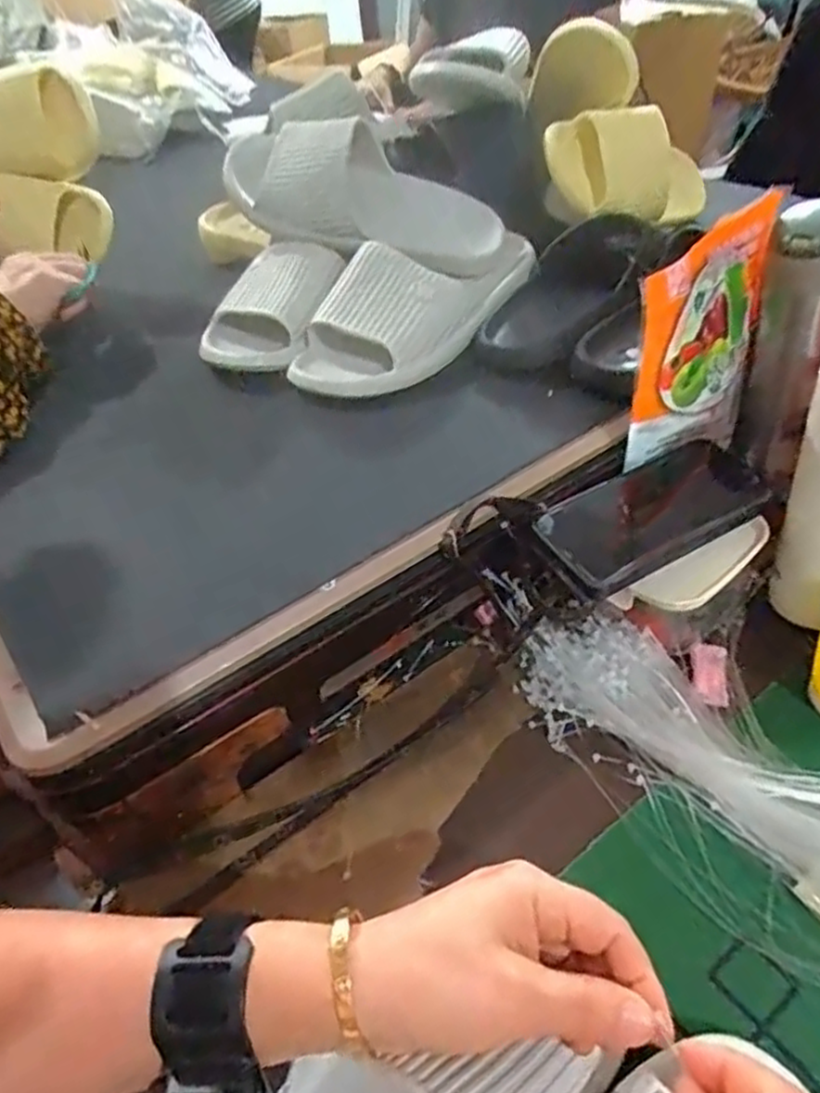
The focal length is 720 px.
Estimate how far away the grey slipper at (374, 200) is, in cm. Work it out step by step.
Opposite edges: (223, 160), (501, 220)
Physical span across the view ≈ 25.9 cm
Span in the image = sqrt((501 - 223)^2 + (220 - 160)^2) = 284 px
Distance = focal length * physical span / span in the image = 720 * 25.9 / 284 = 65.7 cm
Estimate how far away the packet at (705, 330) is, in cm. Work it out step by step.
Opposite edges: (785, 189), (625, 470)
Physical span across the view ≈ 23.2 cm
Span in the image = sqrt((785 - 625)^2 + (470 - 189)^2) = 323 px
Distance = focal length * physical span / span in the image = 720 * 23.2 / 323 = 51.7 cm
